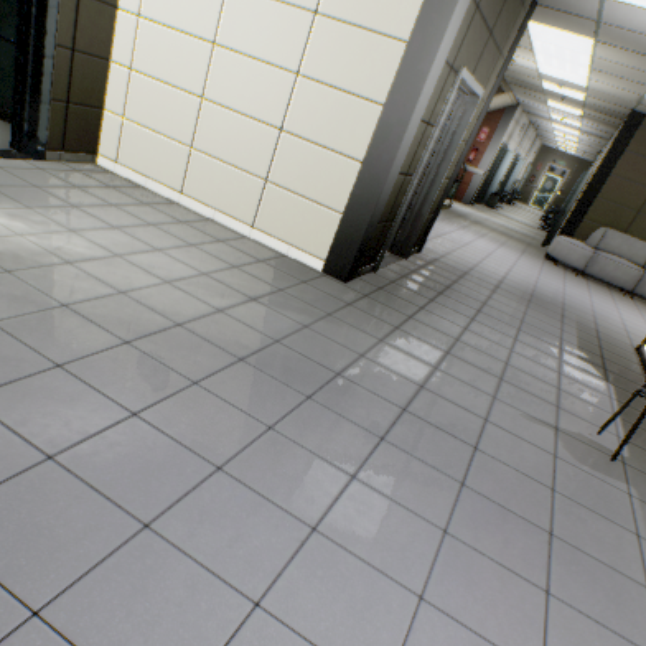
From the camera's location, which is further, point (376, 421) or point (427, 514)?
point (376, 421)

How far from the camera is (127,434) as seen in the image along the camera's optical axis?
7.38 ft

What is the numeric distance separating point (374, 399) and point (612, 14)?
6061 mm

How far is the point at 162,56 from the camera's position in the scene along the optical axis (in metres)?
6.04

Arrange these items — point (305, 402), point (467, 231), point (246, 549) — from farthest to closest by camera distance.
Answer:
point (467, 231) > point (305, 402) > point (246, 549)

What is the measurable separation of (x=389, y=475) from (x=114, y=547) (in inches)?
59.1

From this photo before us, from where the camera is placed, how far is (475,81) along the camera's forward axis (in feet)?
21.6

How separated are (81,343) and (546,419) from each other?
11.3 ft

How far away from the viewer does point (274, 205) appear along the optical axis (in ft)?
19.3

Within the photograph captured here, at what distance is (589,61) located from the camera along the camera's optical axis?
9.79 m

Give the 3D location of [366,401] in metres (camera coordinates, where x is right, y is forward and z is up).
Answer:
(0.27, 3.41, -0.53)

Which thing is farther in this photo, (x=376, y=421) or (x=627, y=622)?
(x=376, y=421)

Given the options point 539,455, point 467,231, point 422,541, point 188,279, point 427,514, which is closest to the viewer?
point 422,541

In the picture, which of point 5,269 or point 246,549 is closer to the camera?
point 246,549

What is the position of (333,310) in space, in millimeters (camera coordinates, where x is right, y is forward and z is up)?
(75, 4800, 70)

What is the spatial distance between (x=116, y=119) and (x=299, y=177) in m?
2.46

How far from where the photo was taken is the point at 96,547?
165 centimetres

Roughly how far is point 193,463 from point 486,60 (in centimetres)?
630

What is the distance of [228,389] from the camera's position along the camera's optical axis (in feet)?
9.57

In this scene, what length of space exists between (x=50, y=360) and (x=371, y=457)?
175cm

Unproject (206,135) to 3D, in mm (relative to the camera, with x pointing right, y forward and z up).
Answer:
(-1295, 6021, 1969)

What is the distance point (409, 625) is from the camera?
1.86m

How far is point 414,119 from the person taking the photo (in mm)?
5258
